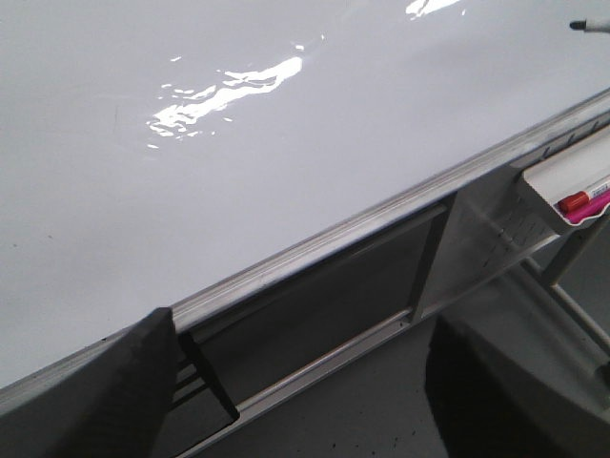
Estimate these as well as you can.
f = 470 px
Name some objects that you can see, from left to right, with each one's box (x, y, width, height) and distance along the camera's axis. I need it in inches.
- dark metal rod: [406, 195, 50, 128]; 21.8 in
- white tray: [518, 128, 92, 107]; 22.1 in
- dark metal rod: [541, 215, 69, 70]; 38.8 in
- red marker: [558, 176, 52, 38]; 20.9 in

